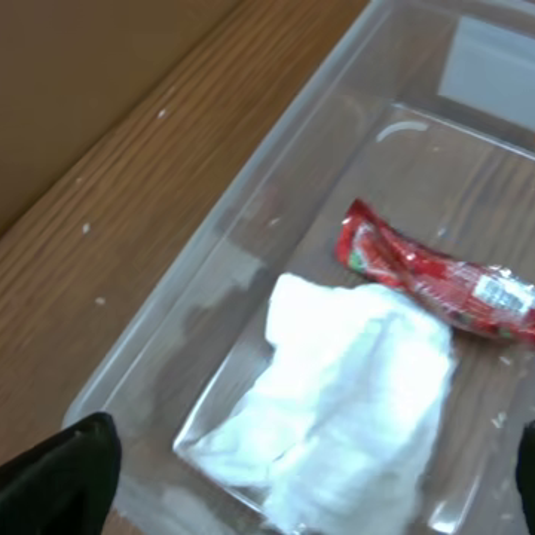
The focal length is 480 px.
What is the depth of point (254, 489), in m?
0.254
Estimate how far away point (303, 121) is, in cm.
25.1
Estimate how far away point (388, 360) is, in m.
0.276
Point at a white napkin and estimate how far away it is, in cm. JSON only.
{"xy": [324, 439], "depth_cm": 25.6}
